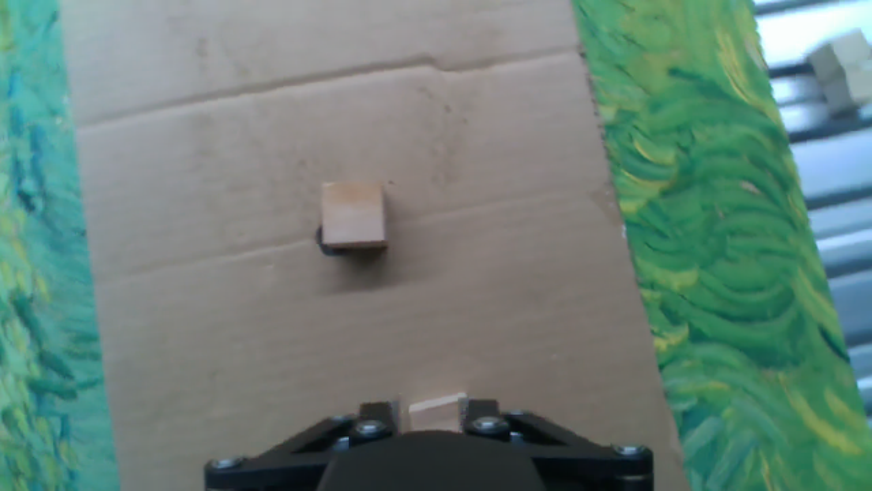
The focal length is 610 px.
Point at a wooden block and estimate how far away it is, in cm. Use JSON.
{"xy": [352, 199], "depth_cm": 30.5}
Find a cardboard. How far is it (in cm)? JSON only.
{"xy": [250, 101], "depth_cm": 34.3}
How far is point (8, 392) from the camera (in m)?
0.326
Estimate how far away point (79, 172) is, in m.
0.338
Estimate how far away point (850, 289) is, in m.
0.343
